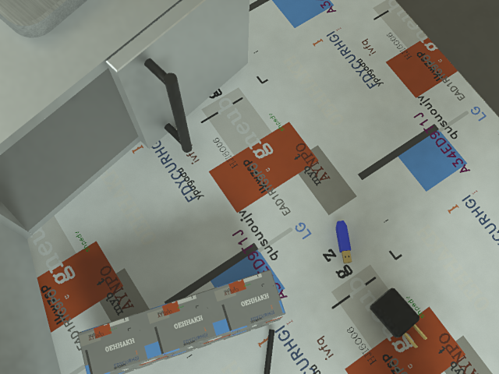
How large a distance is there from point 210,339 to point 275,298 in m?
0.064

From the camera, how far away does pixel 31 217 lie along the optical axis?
1.836ft

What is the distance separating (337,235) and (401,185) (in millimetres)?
93

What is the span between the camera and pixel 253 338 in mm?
539

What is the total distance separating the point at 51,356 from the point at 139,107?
9.73 inches

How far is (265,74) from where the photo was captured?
630 mm

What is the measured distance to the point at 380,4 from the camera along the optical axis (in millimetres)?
662

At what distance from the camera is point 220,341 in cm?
53.7

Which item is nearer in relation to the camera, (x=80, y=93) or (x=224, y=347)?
(x=224, y=347)

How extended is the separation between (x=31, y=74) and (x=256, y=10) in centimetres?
31.0

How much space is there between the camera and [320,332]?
54.2 cm

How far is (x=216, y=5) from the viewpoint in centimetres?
48.1

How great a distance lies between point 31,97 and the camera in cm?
43.0

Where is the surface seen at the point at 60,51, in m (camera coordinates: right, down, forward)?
(-0.153, -0.110, 0.444)

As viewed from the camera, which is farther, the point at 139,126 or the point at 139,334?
the point at 139,126

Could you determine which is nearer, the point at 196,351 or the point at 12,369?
the point at 12,369

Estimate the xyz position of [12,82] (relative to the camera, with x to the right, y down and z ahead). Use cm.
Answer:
(-18.8, -8.2, 43.4)
